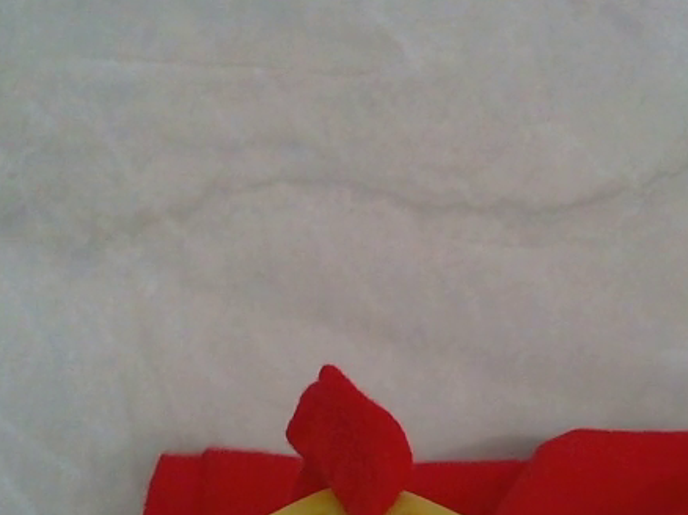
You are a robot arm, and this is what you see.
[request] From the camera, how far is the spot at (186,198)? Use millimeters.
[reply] 202
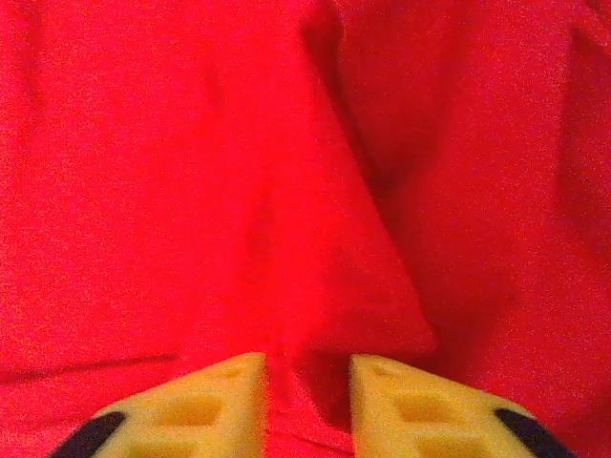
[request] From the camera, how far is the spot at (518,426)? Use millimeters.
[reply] 58
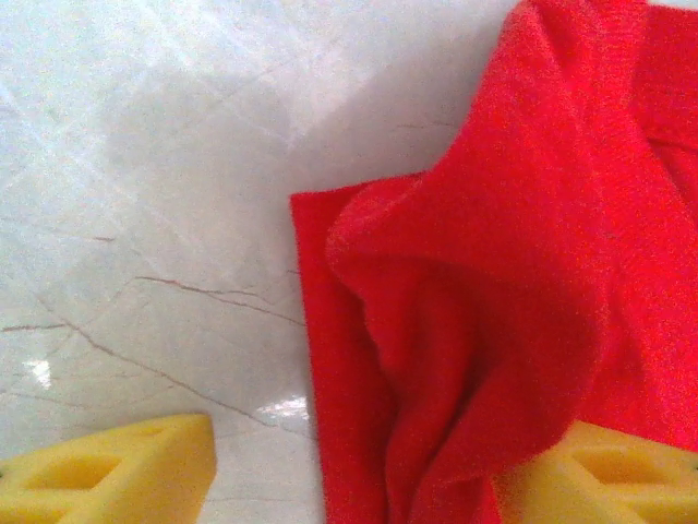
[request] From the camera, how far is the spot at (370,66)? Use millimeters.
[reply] 77
